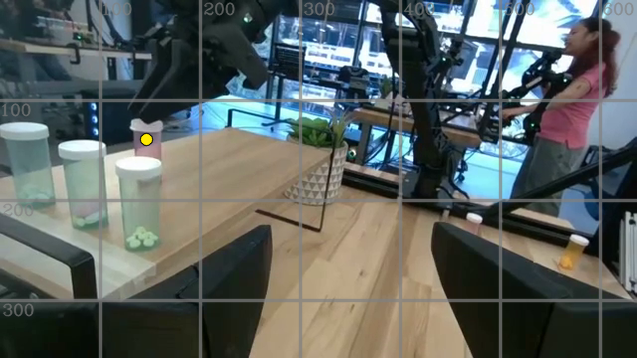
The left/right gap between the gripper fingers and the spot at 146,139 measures 17.6 cm left.
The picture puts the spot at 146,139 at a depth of 30.3 cm.
